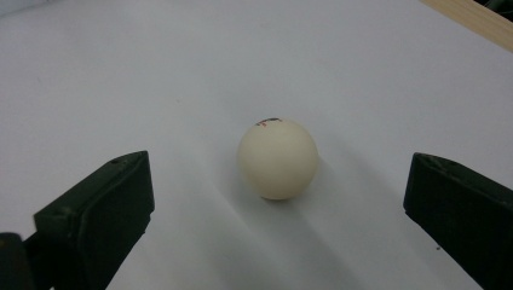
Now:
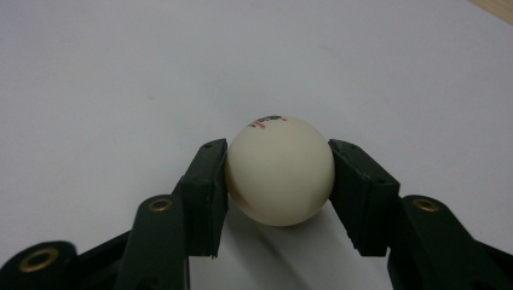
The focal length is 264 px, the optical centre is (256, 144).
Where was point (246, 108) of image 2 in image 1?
[253, 110]
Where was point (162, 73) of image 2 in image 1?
[188, 82]
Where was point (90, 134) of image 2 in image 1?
[133, 128]
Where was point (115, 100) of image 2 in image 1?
[152, 103]
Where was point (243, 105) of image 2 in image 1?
[252, 109]
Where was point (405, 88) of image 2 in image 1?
[388, 97]
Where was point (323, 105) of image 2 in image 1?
[317, 110]
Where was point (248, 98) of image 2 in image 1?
[256, 103]
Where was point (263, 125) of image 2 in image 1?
[265, 124]
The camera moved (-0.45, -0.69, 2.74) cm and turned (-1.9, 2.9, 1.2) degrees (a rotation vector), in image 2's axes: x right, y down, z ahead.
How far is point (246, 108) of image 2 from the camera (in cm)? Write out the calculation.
Same point in image 1: (253, 110)
Lens distortion: small
With the camera's turn undone = (253, 110) rotated by (1.9, -2.9, -1.2) degrees = (239, 101)
Parallax in x = 239 - 246 = -7 px, too small to triangulate
Depth by eye ≈ 13.2 cm
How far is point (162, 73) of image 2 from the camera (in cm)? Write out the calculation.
Same point in image 1: (188, 82)
Lens distortion: small
With the camera's turn undone = (188, 82) rotated by (1.9, -2.9, -1.2) degrees = (171, 73)
Parallax in x = 171 - 162 = 9 px, too small to triangulate
Depth by eye ≈ 13.7 cm
